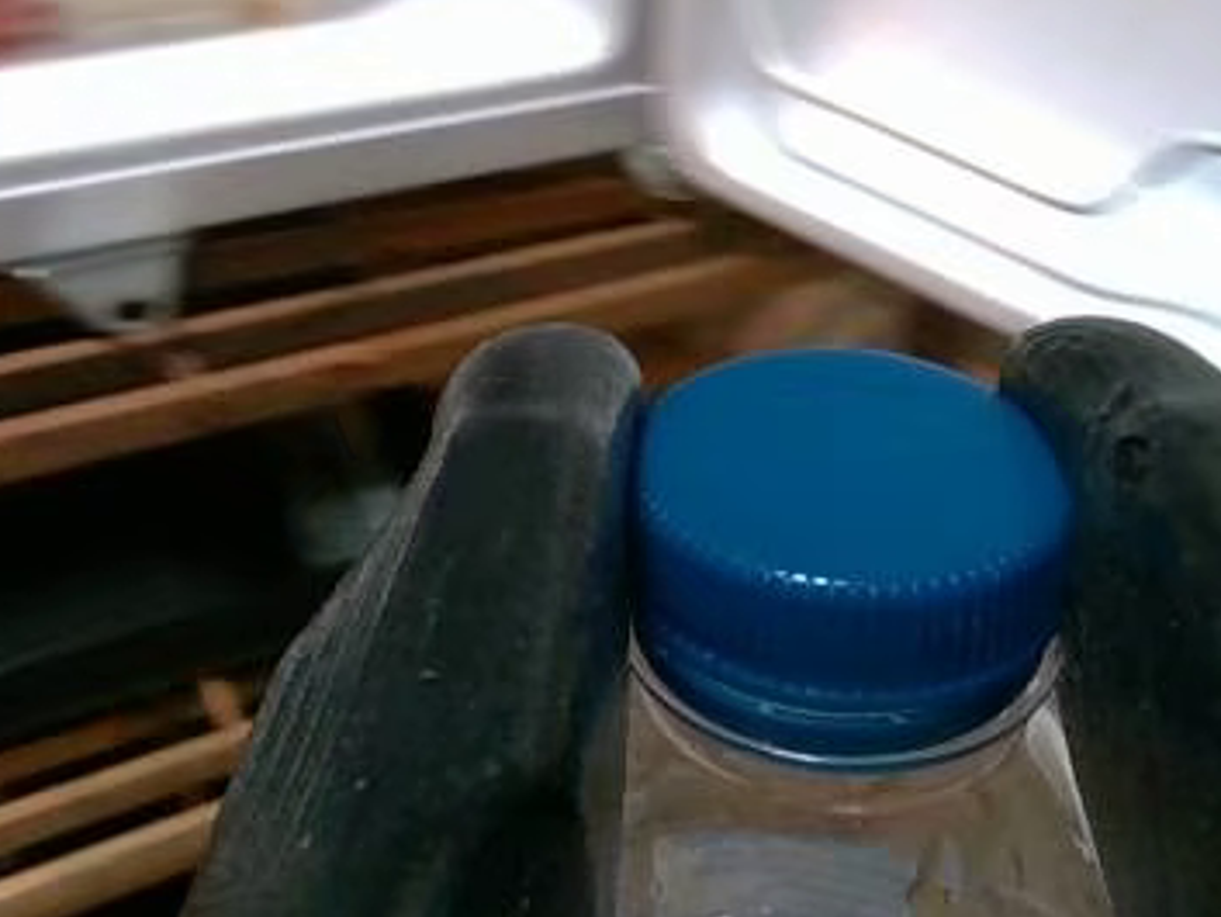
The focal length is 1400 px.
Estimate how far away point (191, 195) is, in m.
0.417
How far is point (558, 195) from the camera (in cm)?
48.6
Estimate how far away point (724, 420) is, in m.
0.091
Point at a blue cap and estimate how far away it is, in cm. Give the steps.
Pixel: (852, 548)
Opposite edges: (638, 555), (1067, 555)
Size in pixels = 1067 - 638 = 429 px
True size ≈ 2.5 cm
Depth = focal length × true size / size in pixels = 1400 × 2.5 / 429 = 8.2 cm
